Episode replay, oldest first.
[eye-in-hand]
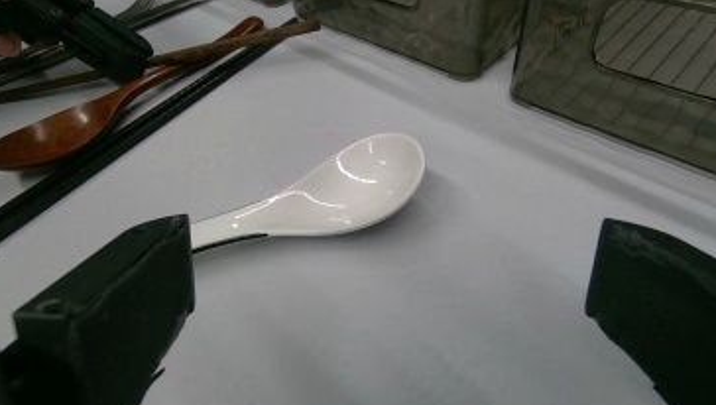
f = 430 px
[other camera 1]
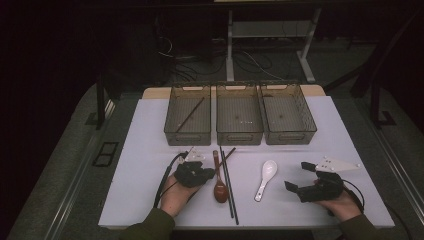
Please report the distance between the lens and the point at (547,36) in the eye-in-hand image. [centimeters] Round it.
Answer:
18 centimetres.
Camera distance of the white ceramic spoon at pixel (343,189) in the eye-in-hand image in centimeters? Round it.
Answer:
17 centimetres.
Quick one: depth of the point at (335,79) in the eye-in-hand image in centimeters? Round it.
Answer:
24 centimetres.
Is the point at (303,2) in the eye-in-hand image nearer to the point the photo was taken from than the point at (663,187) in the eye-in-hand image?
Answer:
No.
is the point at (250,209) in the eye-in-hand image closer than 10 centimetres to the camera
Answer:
No.
